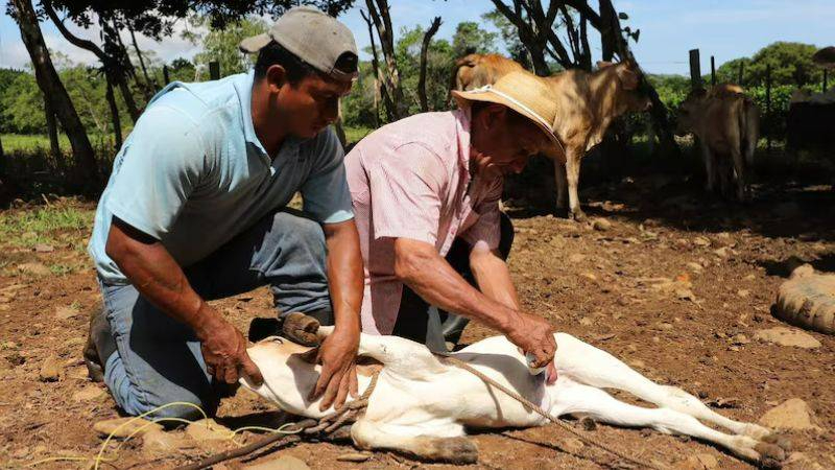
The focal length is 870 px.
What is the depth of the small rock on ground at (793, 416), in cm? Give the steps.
Opposite edges: (759, 421), (817, 422)
True size ≈ 25.0 cm
Size in pixels = √((817 − 759)² + (422 − 421)²) = 58 px
Distance from the camera = focal length × true size ÷ size in pixels = 870 × 25.0 ÷ 58 = 375.0 cm
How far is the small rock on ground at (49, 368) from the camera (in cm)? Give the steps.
Opposite edges: (50, 354), (50, 382)
True size ≈ 13.7 cm
Size in pixels = 382 − 354 = 28 px
Distance from the camera = focal length × true size ÷ size in pixels = 870 × 13.7 ÷ 28 = 425.7 cm
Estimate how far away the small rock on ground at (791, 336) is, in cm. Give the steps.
Opposite edges: (753, 334), (820, 342)
True size ≈ 40.1 cm
Size in pixels = √((820 − 753)² + (342 − 334)²) = 67 px
Distance from the camera = focal length × true size ÷ size in pixels = 870 × 40.1 ÷ 67 = 520.7 cm
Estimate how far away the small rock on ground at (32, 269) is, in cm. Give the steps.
Opposite edges: (17, 267), (49, 270)
True size ≈ 25.9 cm
Size in pixels = √((49 − 17)² + (270 − 267)²) = 32 px
Distance from the camera = focal length × true size ÷ size in pixels = 870 × 25.9 ÷ 32 = 704.2 cm
